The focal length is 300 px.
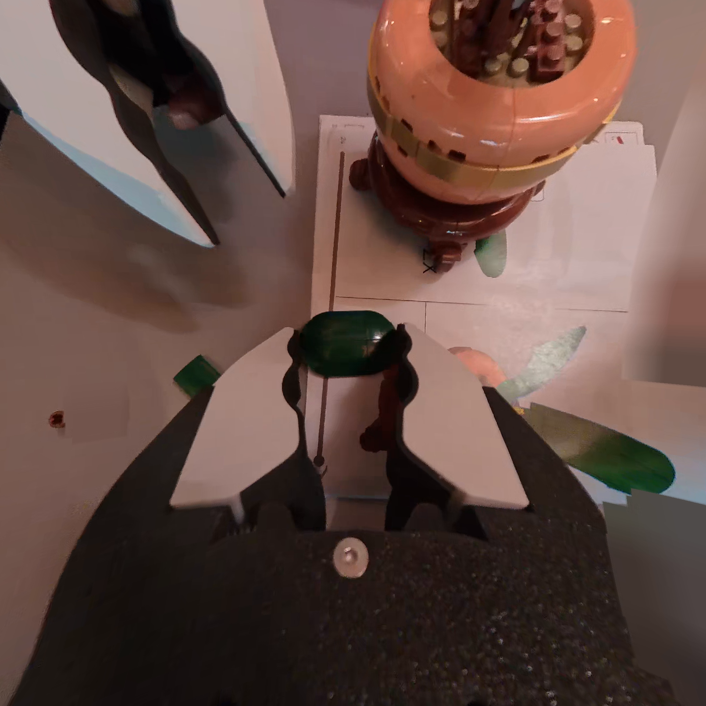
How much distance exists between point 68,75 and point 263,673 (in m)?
0.138

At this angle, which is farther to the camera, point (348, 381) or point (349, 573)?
point (348, 381)

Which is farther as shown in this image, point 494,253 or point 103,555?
point 494,253

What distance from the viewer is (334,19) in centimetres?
17.6

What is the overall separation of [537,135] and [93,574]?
0.466ft

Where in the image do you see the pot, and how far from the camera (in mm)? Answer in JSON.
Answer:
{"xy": [496, 95], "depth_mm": 83}

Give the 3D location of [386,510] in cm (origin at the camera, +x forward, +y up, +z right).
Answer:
(13.1, -7.0, 1.5)

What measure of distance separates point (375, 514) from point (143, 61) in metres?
0.206

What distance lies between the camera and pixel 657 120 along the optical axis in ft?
0.537

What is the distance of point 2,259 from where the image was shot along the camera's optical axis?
0.154 metres

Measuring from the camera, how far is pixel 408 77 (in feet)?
0.281

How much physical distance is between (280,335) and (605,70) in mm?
128

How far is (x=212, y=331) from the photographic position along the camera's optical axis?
5.81 inches

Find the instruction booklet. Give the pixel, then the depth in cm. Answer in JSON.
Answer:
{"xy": [496, 290], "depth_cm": 14.8}

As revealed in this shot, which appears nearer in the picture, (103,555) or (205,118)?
(103,555)

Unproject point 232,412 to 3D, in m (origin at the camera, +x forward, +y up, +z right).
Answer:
(0.082, -0.016, -0.033)

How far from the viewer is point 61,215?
6.20 inches

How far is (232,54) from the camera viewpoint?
0.080 meters

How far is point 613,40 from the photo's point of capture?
8.5cm
